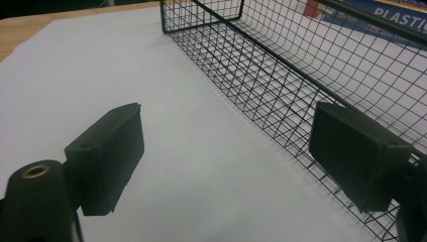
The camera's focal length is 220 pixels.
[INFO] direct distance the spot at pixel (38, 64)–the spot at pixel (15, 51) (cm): 5
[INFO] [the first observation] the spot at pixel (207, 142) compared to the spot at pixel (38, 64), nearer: spot at pixel (207, 142)
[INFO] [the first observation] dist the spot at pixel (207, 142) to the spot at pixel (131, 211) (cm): 8
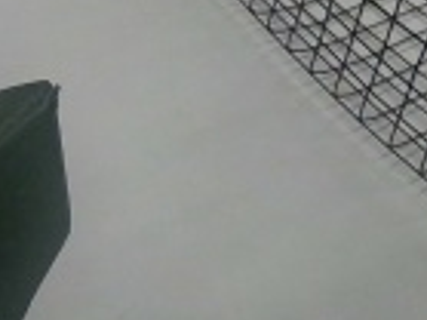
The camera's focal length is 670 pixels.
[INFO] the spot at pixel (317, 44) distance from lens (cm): 25
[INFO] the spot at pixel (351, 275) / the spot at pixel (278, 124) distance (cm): 6
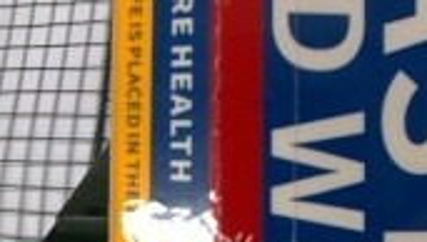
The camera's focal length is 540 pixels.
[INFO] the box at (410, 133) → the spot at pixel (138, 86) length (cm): 3
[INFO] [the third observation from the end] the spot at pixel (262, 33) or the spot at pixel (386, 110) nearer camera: spot at pixel (386, 110)
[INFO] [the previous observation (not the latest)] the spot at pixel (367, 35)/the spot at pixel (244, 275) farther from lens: spot at pixel (367, 35)
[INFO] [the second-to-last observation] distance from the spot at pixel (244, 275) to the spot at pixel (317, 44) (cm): 10
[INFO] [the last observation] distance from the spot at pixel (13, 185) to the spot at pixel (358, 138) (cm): 28
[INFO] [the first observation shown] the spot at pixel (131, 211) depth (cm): 15
